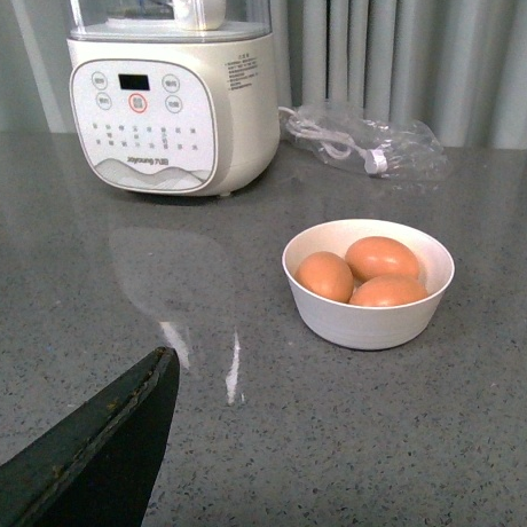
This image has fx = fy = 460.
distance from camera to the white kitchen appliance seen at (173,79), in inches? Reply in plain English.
The white kitchen appliance seen at (173,79) lies at roughly 16.6 inches from the camera.

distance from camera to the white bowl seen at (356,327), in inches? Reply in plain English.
The white bowl seen at (356,327) lies at roughly 11.2 inches from the camera.

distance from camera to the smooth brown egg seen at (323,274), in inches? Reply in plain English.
The smooth brown egg seen at (323,274) lies at roughly 12.3 inches from the camera.

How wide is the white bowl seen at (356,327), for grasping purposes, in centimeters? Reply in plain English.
The estimated width of the white bowl seen at (356,327) is 10.5 centimeters.

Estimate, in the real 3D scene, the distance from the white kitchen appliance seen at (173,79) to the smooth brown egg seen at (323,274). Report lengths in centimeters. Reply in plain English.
The vector from the white kitchen appliance seen at (173,79) to the smooth brown egg seen at (323,274) has a length of 25.0 centimeters.

